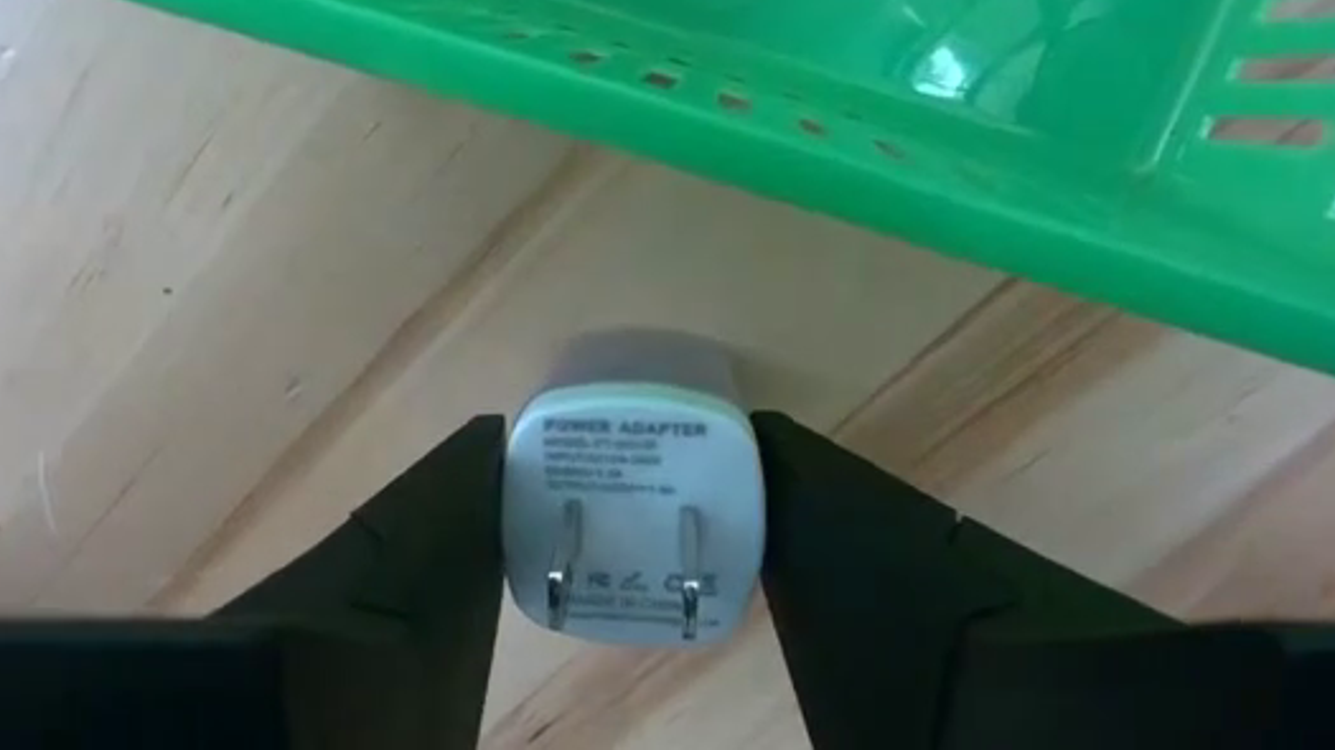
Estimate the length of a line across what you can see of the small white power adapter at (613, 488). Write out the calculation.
Actual size ≈ 2.8 cm
Endpoints: (504, 488), (761, 488)
Apparent size = 761 − 504 = 257 px
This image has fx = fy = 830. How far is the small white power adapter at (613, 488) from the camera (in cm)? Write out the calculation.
Distance from the camera = focal length × actual size / apparent size = 830 × 2.8 / 257 = 9.0 cm
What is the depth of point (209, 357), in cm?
13.3
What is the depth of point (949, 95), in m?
0.10
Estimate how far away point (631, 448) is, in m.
0.09
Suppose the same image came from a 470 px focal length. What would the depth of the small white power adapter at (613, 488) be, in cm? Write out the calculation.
Distance from the camera = focal length × actual size / apparent size = 470 × 2.8 / 257 = 5.1 cm
